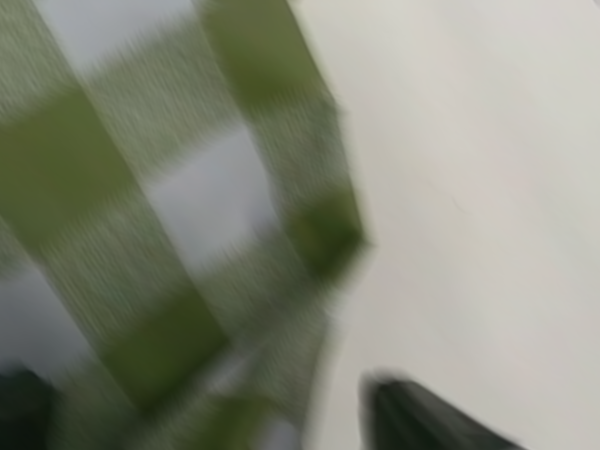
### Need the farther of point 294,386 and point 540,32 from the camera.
Point 540,32.

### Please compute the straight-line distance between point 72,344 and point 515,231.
12 cm.

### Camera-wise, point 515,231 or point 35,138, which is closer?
Point 35,138.

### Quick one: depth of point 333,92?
17 cm.

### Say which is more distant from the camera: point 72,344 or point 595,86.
Point 595,86.

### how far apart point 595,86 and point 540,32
3 cm.

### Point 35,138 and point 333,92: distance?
6 cm.

